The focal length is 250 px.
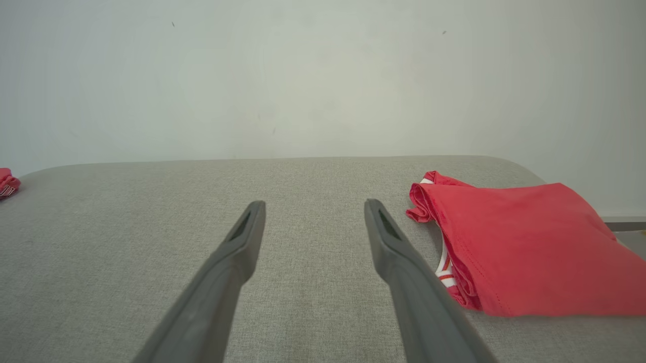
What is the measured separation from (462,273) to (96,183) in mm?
552

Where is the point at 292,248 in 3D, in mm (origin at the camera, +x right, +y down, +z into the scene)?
(-32, 72, 260)

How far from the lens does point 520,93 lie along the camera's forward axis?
558mm

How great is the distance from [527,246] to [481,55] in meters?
0.48

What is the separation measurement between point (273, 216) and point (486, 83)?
0.56 m

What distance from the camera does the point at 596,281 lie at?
0.19 m

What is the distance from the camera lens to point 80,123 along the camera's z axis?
0.66 m

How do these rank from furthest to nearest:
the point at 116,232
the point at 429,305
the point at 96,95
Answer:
1. the point at 96,95
2. the point at 116,232
3. the point at 429,305

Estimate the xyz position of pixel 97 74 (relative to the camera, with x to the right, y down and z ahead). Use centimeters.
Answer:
(-54.3, -25.8, 59.7)

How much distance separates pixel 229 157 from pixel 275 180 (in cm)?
34.2

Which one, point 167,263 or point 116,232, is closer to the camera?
point 167,263

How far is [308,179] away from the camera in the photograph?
391 millimetres

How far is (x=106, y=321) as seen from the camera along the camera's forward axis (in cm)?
20.3

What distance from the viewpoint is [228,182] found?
395mm

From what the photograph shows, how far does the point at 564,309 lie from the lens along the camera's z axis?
6.98 inches

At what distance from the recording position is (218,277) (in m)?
0.07

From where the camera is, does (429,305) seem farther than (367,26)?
No

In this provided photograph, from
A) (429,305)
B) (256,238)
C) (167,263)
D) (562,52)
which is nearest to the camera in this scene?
(429,305)

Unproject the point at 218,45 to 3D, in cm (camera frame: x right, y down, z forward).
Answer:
(-22.7, -29.5, 55.5)

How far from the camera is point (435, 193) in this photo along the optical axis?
0.905 feet

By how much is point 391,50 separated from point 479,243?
46.5 cm

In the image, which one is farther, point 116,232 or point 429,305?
point 116,232

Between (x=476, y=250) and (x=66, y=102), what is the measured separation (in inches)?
37.08
